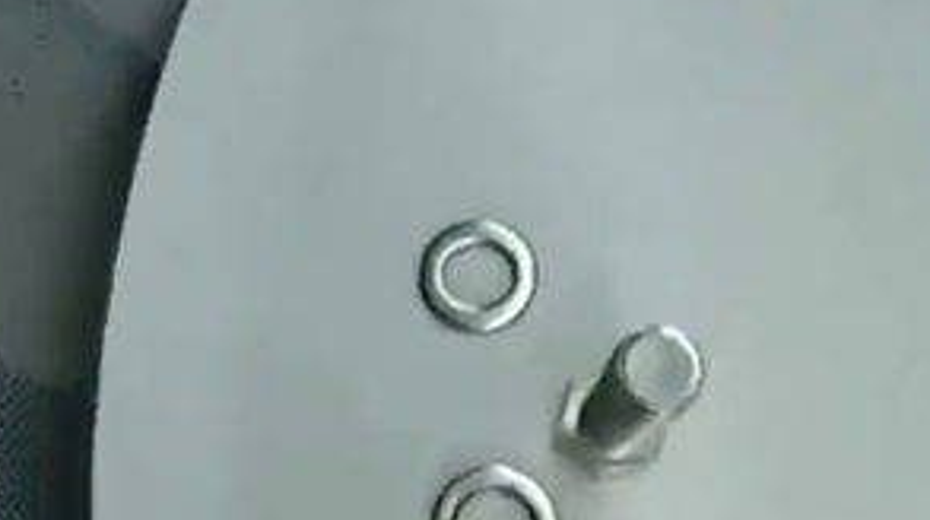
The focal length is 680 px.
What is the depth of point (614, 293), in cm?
20.9
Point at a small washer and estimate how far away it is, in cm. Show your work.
Position in the image: (471, 236)
Edge pixels: (420, 277), (534, 277)
Apparent span = 534 − 420 = 114 px
Physical span ≈ 3.5 cm
Distance from the camera = focal length × physical span / apparent span = 680 × 3.5 / 114 = 20.9 cm
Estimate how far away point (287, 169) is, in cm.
21.5
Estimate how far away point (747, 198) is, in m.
0.225
